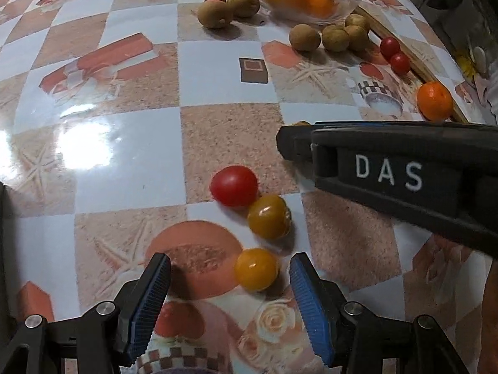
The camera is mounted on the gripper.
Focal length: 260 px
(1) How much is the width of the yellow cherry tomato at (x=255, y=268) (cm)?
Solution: 2 centimetres
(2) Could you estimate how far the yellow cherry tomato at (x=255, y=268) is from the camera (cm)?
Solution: 12 centimetres
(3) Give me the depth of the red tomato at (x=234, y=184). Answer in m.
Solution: 0.13 metres
